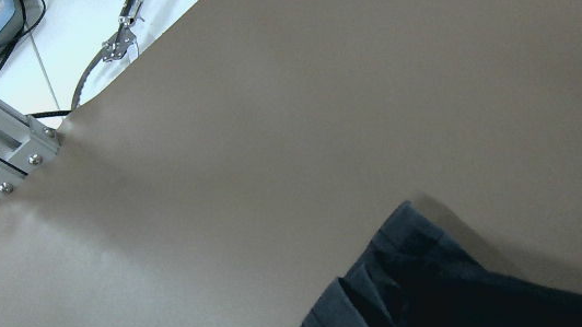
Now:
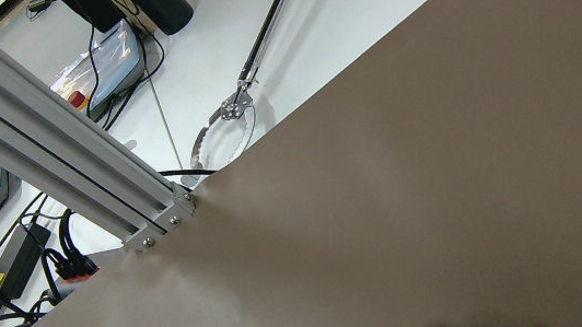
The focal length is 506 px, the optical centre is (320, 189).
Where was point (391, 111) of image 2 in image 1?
[270, 12]
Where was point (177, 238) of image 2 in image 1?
[39, 180]
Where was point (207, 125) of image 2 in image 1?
[88, 69]
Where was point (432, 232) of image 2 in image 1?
[313, 128]
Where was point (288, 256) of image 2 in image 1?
[159, 179]
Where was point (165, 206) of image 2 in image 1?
[20, 142]
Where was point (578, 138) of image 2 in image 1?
[463, 7]
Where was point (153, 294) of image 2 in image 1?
[12, 244]
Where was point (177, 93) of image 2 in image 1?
[59, 44]
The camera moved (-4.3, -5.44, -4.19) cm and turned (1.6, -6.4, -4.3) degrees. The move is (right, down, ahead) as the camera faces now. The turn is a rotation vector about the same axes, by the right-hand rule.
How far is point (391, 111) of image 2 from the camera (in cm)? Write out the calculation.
Match in image 1: (270, 12)
Lens distortion: small
Without the rotation = (270, 12) rotated by (-1.6, 6.4, 4.3) degrees = (340, 27)
Parallax in y = 27 - 111 = -84 px
Pixels from centre = 27 - 189 = -162 px
Depth = (focal length × move down - pixels from centre × move ahead) / parallax = (506 × (-5.44) - (-162) × (-4.19)) / (-84) = (-2752.64 - 678.78) / (-84) = -3431.42 / (-84) = 40.9 cm
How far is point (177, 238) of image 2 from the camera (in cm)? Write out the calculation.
Match in image 1: (39, 180)
Lens distortion: small
Without the rotation = (39, 180) rotated by (-1.6, 6.4, 4.3) degrees = (110, 176)
Parallax in x = 110 - 177 = -67 px
Pixels from centre = 110 - 320 = -210 px
Depth = (focal length × move right - pixels from centre × move ahead) / parallax = (506 × (-4.3) - (-210) × (-4.19)) / (-67) = (-2175.8 - 879.9) / (-67) = -3055.7 / (-67) = 45.6 cm
